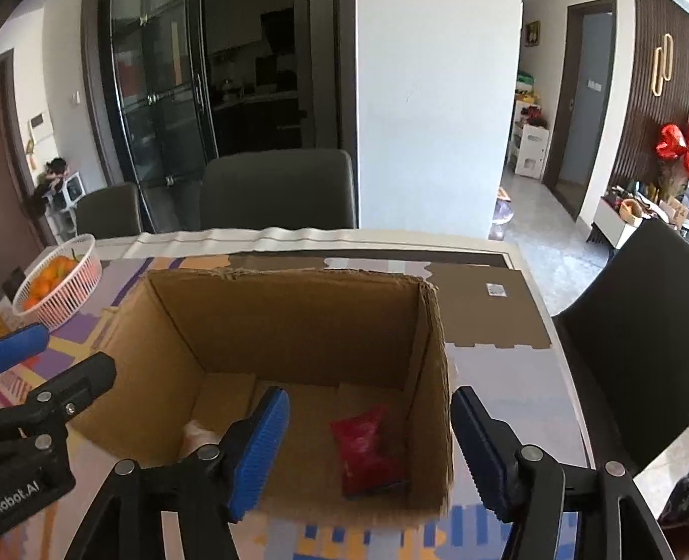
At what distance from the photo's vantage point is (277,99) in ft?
9.196

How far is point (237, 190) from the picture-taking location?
0.655m

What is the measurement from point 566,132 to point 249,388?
3.536 meters

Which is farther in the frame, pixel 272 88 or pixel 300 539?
pixel 272 88

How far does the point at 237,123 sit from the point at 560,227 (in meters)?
3.346

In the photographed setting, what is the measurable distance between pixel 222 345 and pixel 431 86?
1125 millimetres

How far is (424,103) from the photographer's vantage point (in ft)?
3.304

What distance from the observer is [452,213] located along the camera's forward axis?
1.280m

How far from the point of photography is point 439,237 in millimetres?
525

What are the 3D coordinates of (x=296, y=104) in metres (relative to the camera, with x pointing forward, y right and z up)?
(2.810, -0.525, 1.818)

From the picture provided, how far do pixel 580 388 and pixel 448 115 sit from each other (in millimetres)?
1018

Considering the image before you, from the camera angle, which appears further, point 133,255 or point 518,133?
point 518,133

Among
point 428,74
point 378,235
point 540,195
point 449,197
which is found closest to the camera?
point 378,235

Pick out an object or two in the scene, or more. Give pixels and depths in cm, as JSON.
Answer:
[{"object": "tabletop", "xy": [516, 374], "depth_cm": 29.8}, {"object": "open cardboard box", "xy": [315, 334], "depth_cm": 24.4}]

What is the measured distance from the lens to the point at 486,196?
1197 mm

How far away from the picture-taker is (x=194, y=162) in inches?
57.35

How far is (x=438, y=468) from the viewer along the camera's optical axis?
0.120m

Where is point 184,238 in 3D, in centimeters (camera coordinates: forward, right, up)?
(58.7, -33.6, 9.3)
